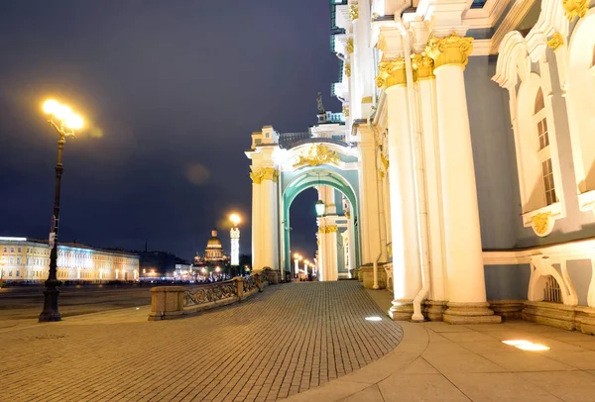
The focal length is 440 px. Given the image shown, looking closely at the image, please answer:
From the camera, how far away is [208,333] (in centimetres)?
1053

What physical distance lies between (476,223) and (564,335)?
3.21m

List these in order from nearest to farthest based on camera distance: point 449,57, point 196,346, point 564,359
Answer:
point 564,359 → point 196,346 → point 449,57

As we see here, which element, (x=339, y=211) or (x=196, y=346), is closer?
(x=196, y=346)

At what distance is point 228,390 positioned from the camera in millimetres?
5449

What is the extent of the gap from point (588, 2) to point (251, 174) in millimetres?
23385

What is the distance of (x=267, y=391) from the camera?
5.35m

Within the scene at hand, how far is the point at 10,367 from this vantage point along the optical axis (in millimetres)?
7137

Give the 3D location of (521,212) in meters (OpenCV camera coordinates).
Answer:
(5.64, 0.29, 11.09)

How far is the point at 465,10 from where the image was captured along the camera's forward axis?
11.7 meters

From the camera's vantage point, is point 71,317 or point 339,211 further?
point 339,211

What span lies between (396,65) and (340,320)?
7446 millimetres

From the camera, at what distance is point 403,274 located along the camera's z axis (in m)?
11.8

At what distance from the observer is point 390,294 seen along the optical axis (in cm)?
1806

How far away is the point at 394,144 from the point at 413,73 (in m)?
2.04

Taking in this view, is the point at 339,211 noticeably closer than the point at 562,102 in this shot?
No

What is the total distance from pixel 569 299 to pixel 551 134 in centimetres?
358

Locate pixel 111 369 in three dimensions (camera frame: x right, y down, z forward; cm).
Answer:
(-284, 258, 672)

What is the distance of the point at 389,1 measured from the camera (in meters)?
13.4

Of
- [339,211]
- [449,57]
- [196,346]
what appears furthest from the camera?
[339,211]

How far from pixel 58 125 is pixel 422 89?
13.1 metres

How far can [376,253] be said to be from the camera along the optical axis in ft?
73.4

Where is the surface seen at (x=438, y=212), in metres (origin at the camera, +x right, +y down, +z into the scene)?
(3.67, 0.30, 11.42)
